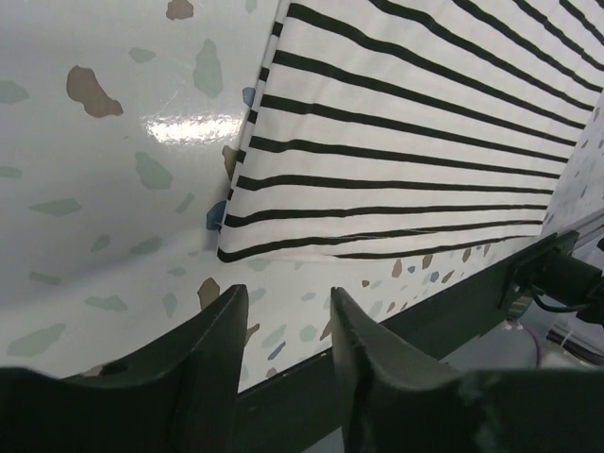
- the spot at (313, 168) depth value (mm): 199
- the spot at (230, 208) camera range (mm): 178
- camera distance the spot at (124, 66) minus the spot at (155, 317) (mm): -54
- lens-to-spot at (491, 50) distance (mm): 247
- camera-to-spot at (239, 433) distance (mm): 262
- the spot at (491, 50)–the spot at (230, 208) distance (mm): 208
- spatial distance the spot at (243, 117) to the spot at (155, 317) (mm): 106
